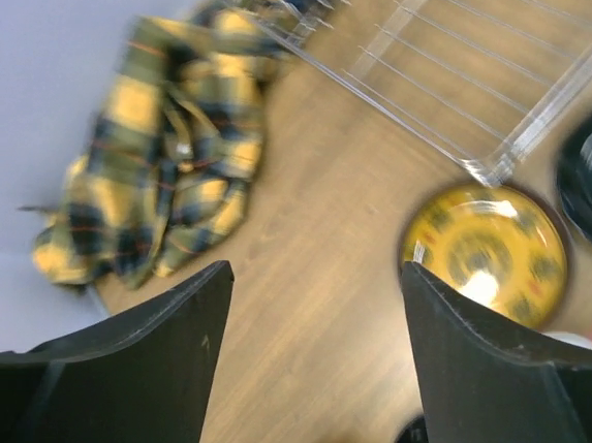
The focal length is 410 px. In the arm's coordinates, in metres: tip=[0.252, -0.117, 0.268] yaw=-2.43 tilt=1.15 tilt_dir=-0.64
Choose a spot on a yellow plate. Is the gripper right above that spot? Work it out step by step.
Yellow plate: at (490, 242)
Where the gripper would land: (449, 294)
Gap right in the picture ~ 0.041 m
Gap up in the picture ~ 0.046 m
Picture right, in the arm's axes = (cos(yaw), sin(yaw)) = (cos(-2.43), sin(-2.43)) = (-0.757, -0.653)
Picture up, in the arm's axes = (-sin(yaw), cos(yaw)) = (0.653, -0.757)
Move = gap right * picture right + gap up * picture up = 0.041 * (-0.757, -0.653) + 0.046 * (0.653, -0.757) = (-0.001, -0.062) m
Target = tip + move = (0.252, -0.117) + (-0.001, -0.062) = (0.251, -0.179) m
Distance to move = sqrt((-0.001)**2 + (-0.062)**2) = 0.062 m
Lined up (within 0.02 m)? 0.062 >= 0.02, so no
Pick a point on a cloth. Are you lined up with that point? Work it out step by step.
Cloth: at (155, 195)
Where the gripper would land: (449, 294)
Gap right in the picture ~ -0.364 m
Gap up in the picture ~ 0.132 m
Picture right, in the arm's axes = (cos(yaw), sin(yaw)) = (cos(-2.43), sin(-2.43)) = (-0.757, -0.653)
Picture up, in the arm's axes = (-sin(yaw), cos(yaw)) = (0.653, -0.757)
Move = gap right * picture right + gap up * picture up = -0.364 * (-0.757, -0.653) + 0.132 * (0.653, -0.757) = (0.362, 0.138) m
Target = tip + move = (0.252, -0.117) + (0.362, 0.138) = (0.614, 0.021) m
Distance to move = sqrt(0.362**2 + 0.138**2) = 0.387 m
Lined up (within 0.02 m)? 0.387 >= 0.02, so no
